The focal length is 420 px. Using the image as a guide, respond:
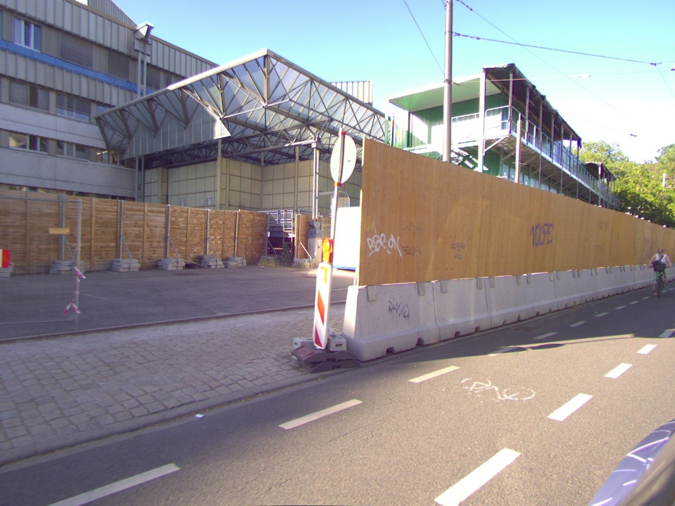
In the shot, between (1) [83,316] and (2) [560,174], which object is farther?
(2) [560,174]

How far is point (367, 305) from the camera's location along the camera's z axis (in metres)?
5.97

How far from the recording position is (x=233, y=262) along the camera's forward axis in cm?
1831

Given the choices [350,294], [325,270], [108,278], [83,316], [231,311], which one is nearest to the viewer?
[325,270]

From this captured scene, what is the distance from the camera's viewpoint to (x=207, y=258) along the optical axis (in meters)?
17.7

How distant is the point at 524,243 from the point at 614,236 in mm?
8212

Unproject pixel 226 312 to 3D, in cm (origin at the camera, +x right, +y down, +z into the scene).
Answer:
(-222, 115, 823)

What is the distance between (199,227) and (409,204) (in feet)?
43.6

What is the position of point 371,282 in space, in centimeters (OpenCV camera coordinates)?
(48, 41, 607)

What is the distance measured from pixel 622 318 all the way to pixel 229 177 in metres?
20.3

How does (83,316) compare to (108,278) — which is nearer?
(83,316)

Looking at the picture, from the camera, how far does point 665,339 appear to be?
25.9 ft

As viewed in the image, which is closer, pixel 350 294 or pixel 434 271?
pixel 350 294

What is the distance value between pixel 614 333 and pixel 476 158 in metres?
13.8

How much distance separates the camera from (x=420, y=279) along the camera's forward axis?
23.1 ft

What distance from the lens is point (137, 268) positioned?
50.2 ft

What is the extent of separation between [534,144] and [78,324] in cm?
2444

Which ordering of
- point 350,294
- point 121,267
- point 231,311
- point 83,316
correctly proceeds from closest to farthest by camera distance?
1. point 350,294
2. point 83,316
3. point 231,311
4. point 121,267

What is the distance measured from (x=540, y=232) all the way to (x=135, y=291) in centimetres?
1003

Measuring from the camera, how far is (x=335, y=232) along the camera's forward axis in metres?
5.39

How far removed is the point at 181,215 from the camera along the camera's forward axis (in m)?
17.1

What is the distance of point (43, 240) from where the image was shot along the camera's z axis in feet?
42.1

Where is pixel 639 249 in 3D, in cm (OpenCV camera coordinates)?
(1283, -16, 1895)
